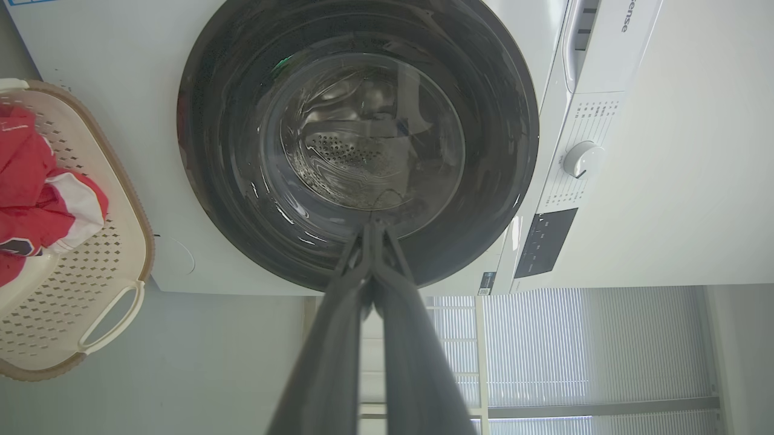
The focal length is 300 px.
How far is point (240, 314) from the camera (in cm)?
102.0
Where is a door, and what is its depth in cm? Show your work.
Location: (235, 199)
Endpoints: (179, 145), (537, 145)
Apparent span = 537 − 179 = 358 px
True span ≈ 48.9 cm
Depth = focal length × true span / apparent span = 300 × 48.9 / 358 = 41.0 cm
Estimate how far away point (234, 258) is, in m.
0.564
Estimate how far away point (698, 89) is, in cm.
41.1
